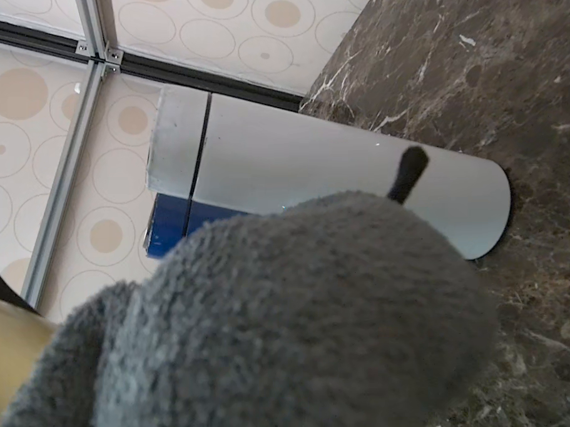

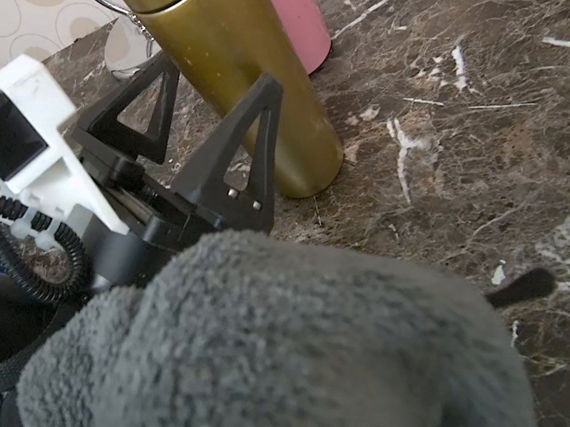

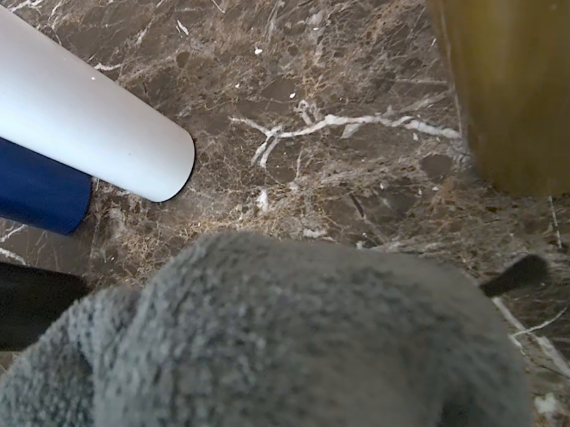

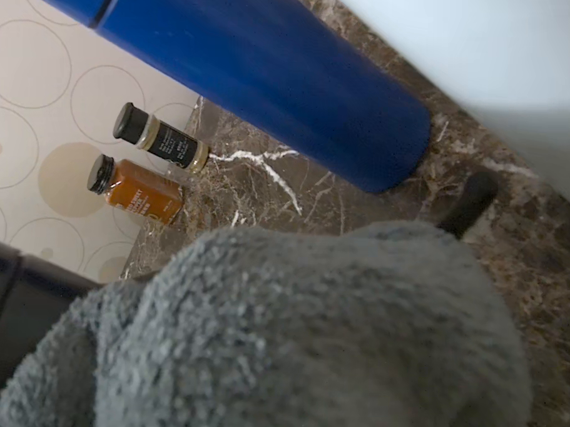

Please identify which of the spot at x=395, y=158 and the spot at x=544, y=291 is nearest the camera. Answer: the spot at x=544, y=291
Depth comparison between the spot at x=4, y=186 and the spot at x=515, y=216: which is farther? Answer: the spot at x=4, y=186
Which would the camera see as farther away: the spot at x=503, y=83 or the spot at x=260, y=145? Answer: the spot at x=260, y=145
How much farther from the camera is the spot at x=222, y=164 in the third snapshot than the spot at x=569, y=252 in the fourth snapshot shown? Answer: 12.9cm
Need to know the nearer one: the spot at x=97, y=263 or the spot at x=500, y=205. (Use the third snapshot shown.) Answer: the spot at x=500, y=205
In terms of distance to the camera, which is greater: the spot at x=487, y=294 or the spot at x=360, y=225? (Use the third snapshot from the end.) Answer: the spot at x=360, y=225
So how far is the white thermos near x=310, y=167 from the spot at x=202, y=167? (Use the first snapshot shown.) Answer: 6.2cm
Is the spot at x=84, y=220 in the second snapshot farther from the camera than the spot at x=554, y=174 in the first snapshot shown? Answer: no
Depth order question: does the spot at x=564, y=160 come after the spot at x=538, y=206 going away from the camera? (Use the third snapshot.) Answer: no
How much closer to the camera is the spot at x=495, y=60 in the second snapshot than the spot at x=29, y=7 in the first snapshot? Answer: 35.8cm
